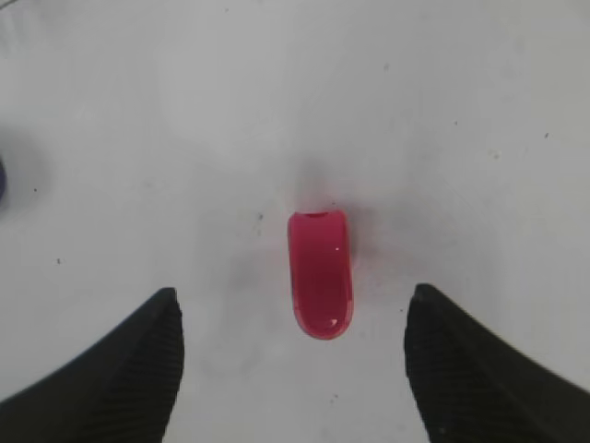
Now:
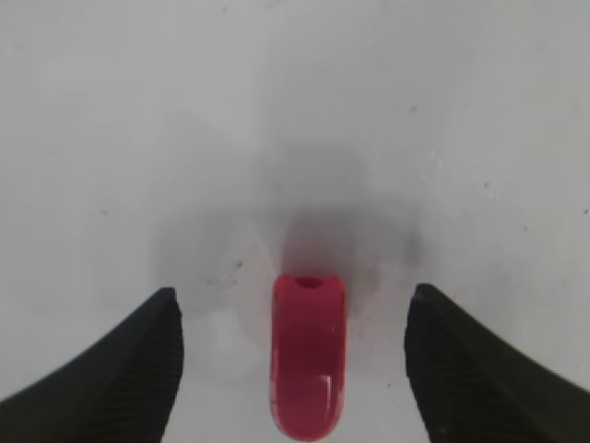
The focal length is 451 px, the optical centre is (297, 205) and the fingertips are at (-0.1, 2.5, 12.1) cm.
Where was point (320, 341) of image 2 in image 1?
[328, 260]
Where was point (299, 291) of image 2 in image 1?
[309, 221]
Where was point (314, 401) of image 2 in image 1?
[328, 305]
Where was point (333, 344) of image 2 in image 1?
[339, 258]
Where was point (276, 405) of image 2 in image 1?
[298, 308]
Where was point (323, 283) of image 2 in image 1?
[328, 214]
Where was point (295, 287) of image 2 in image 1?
[305, 219]
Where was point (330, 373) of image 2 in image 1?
[339, 280]
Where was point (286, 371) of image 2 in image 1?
[303, 282]
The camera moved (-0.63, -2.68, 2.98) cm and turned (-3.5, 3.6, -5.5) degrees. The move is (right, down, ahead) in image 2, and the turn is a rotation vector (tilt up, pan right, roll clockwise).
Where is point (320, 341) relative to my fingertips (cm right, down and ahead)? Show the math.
In image 1: (328, 260)
Lens distortion: small
Corrected for the turn = (328, 260) rotated by (3.5, -3.6, 5.5) degrees = (296, 234)
Disparity in y = 234 - 341 = -107 px
Pixels from centre = 234 - 205 = 29 px
Depth = (focal length · move down - pixels from centre · move ahead) / disparity = (451 · (-2.68) - 29 · 2.98) / (-107) = (-1208.68 - 86.42) / (-107) = -1295.1 / (-107) = 12.1 cm
Right of the camera = (x - centre x) · depth / focal length = (320 - 297) · 12.1 / 451 = 0.6 cm
Down from the camera = (y - centre y) · depth / focal length = (341 - 205) · 12.1 / 451 = 3.6 cm
From the fingertips = (right, down, depth) - fingertips = (0.6, 3.6, 12.1) - (-0.1, 2.5, 12.1) = (0.7, 1.1, 0.0) cm
If I closed now, would that point be between the fingertips? yes
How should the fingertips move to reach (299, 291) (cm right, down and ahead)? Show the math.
In image 1: (309, 221)
Lens distortion: small
Corrected for the turn = (309, 221) rotated by (3.5, -3.6, 5.5) degrees = (280, 193)
Disparity in y = 193 - 291 = -98 px
Pixels from centre = 193 - 205 = -12 px
Depth = (focal length · move down - pixels from centre · move ahead) / disparity = (451 · (-2.68) - (-12) · 2.98) / (-98) = (-1208.68 - (-35.76)) / (-98) = -1172.92 / (-98) = 12.0 cm
Right of the camera = (x - centre x) · depth / focal length = (299 - 297) · 12.0 / 451 = 0.1 cm
Down from the camera = (y - centre y) · depth / focal length = (291 - 205) · 12.0 / 451 = 2.3 cm
From the fingertips = (right, down, depth) - fingertips = (0.1, 2.3, 12.0) - (-0.1, 2.5, 12.1) = (0.2, -0.2, -0.1) cm
If I closed now, would that point be between the fingertips? yes
